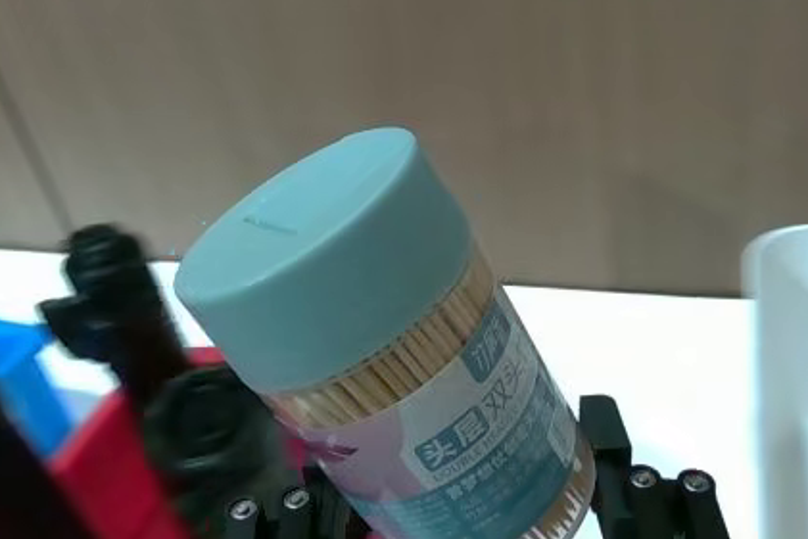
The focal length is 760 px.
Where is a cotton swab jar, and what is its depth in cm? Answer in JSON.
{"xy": [342, 288], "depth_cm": 10.5}
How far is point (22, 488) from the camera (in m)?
0.28
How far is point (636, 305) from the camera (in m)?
0.49
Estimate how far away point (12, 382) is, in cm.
42.1
